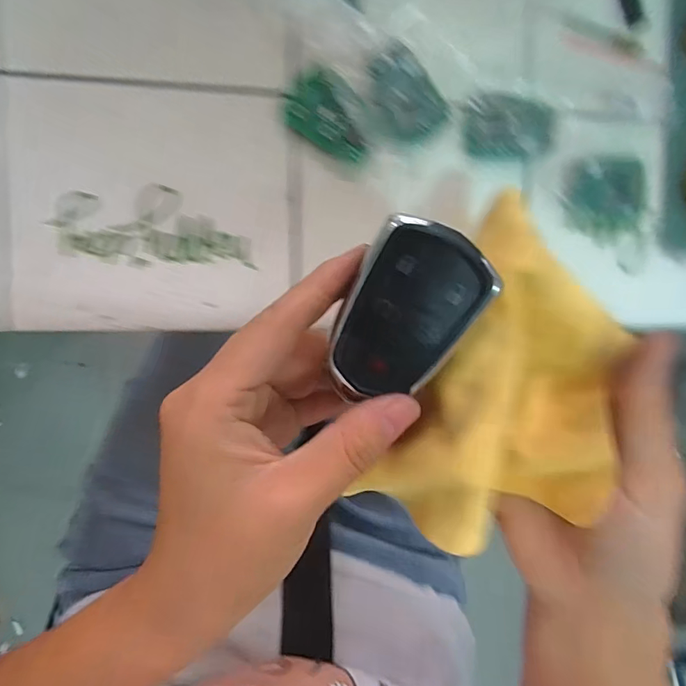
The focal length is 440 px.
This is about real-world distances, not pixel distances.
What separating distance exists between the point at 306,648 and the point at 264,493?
7.27 inches

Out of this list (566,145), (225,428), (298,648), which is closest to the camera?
(225,428)

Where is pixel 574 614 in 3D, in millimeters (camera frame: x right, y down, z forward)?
(93, 109, 176)

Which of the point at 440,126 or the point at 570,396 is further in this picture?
the point at 440,126

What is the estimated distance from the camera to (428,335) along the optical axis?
0.462 feet

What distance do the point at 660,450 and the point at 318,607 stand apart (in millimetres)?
219

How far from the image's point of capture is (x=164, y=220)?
18.8 centimetres

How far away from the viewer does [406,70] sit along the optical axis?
0.641ft

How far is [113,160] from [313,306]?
0.387 feet

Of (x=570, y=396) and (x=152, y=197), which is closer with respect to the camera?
(x=570, y=396)

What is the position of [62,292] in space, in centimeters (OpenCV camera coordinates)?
(-11.7, -2.1, 18.2)

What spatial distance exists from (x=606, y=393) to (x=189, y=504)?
0.139 m

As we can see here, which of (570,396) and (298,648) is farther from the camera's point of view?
(298,648)

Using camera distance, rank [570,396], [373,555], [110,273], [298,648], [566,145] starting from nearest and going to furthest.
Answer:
[570,396]
[110,273]
[566,145]
[298,648]
[373,555]

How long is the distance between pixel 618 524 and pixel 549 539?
0.032 m

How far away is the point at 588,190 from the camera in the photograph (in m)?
0.214

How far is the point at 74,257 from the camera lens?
0.598 ft

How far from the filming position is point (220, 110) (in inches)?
7.61

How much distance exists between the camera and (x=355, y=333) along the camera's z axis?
0.142 metres

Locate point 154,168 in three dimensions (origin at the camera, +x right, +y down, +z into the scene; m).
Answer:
(-0.081, -0.075, 0.187)

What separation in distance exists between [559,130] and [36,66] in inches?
9.10

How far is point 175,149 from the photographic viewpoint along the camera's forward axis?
189 millimetres

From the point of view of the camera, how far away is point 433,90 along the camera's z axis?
0.653 feet
